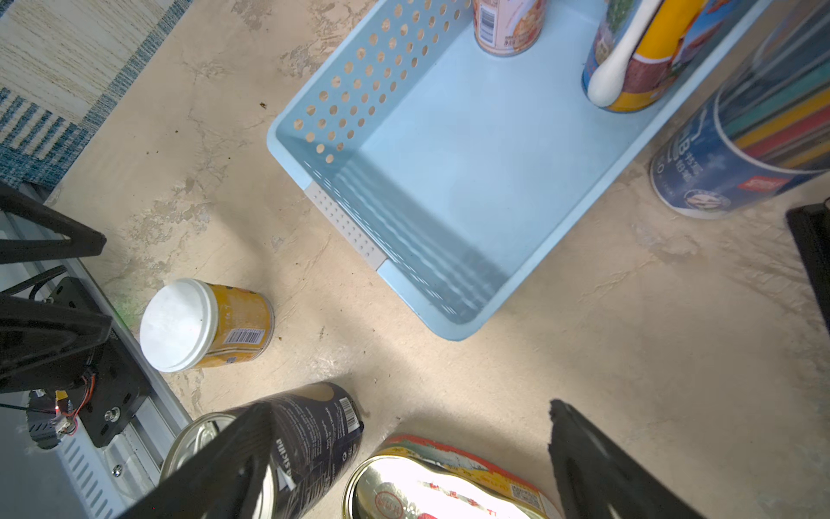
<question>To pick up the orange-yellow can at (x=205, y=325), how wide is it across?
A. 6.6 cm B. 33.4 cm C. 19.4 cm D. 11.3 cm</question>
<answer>A</answer>
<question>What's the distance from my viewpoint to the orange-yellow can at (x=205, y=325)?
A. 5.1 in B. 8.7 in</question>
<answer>B</answer>
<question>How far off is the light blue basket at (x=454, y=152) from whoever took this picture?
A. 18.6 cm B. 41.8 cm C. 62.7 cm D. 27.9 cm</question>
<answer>D</answer>
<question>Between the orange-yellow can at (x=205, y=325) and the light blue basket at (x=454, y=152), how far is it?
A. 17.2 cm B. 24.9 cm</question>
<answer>B</answer>
